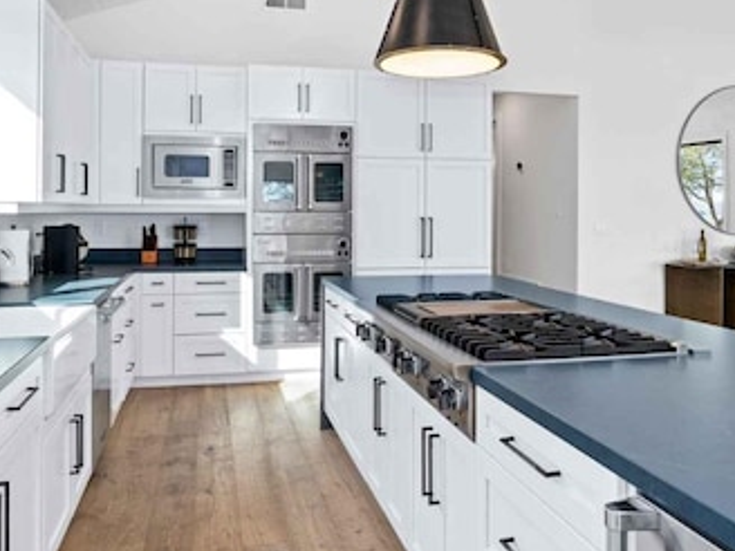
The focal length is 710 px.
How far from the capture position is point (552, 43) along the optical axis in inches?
246

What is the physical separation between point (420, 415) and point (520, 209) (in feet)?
18.2

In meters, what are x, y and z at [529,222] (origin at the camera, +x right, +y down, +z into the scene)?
(1.67, -0.56, 7.31)

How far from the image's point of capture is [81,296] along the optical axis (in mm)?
3346

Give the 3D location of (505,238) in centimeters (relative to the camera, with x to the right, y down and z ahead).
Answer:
(153, -43, 792)

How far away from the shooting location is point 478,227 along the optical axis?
544 centimetres

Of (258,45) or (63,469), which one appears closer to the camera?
(63,469)

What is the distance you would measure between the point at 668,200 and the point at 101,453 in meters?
5.36

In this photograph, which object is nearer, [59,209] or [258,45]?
[59,209]

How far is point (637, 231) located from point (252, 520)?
4.86m

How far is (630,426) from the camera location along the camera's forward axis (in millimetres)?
1254

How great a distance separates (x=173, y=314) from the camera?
198 inches

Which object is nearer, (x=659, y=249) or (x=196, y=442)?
(x=196, y=442)

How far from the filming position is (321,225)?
5205 millimetres

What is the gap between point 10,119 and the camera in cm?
329

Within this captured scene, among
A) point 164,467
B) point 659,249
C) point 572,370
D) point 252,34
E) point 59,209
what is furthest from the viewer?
point 659,249

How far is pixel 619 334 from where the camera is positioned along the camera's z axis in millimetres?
1968

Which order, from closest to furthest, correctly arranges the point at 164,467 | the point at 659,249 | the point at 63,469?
the point at 63,469 → the point at 164,467 → the point at 659,249

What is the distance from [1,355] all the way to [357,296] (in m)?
1.49

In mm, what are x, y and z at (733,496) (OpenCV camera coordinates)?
(479, 286, 957)

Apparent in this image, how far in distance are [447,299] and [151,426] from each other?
7.37 ft

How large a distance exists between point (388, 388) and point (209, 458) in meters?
1.53

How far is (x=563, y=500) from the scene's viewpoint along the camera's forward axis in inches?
53.0
